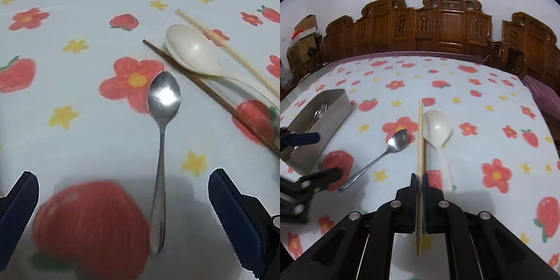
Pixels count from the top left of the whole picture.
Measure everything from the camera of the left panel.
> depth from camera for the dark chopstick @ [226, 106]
21.0 centimeters.
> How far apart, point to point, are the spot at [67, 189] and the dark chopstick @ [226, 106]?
15.1 centimeters.
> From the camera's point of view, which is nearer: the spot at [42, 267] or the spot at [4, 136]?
The spot at [42, 267].
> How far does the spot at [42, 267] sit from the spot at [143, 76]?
18.2 centimeters.
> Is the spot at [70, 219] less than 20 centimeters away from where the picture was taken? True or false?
True.
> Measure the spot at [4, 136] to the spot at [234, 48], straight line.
26.0 centimeters.
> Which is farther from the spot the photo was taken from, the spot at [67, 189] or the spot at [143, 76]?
The spot at [143, 76].
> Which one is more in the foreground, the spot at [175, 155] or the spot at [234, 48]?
The spot at [175, 155].
